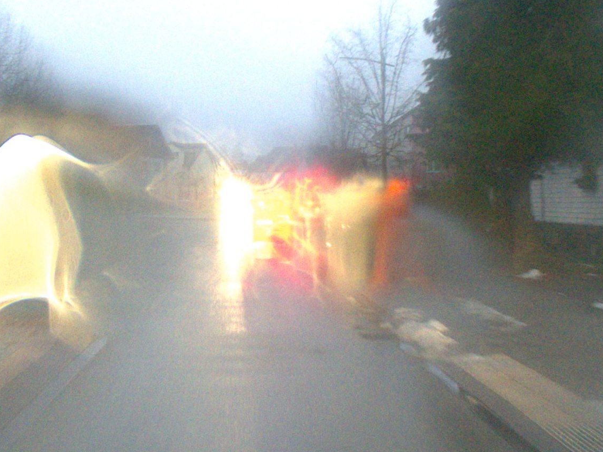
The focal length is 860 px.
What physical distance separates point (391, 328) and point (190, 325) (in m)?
2.49

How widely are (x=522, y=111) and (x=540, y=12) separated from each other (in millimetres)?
1991

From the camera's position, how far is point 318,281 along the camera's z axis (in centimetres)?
1688

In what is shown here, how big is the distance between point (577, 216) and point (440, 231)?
14.6 feet

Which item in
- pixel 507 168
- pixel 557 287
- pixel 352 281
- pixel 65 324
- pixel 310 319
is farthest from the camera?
pixel 507 168

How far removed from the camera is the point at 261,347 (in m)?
9.07

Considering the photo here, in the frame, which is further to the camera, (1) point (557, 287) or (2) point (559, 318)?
(1) point (557, 287)

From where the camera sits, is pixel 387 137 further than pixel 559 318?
Yes

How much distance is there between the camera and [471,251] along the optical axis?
2167 centimetres

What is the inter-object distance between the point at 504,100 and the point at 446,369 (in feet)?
27.5

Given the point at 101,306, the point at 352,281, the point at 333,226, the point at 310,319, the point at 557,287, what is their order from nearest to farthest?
the point at 310,319
the point at 101,306
the point at 557,287
the point at 352,281
the point at 333,226

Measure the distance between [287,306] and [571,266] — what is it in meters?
6.51

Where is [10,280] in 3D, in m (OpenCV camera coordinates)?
(-3.38, 0.61, 9.80)

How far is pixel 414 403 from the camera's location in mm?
6823

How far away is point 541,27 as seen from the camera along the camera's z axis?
1565 centimetres

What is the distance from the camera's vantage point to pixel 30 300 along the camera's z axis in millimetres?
9790

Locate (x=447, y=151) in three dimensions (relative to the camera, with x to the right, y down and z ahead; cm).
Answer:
(285, -139, 1693)

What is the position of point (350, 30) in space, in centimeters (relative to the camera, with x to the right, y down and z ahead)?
(101, -384, 1761)

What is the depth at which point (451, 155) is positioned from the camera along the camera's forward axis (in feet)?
55.4

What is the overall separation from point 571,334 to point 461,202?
18.8 meters

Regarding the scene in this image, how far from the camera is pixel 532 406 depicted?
6.59 metres

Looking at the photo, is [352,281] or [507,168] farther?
[507,168]

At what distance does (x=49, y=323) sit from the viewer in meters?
9.20
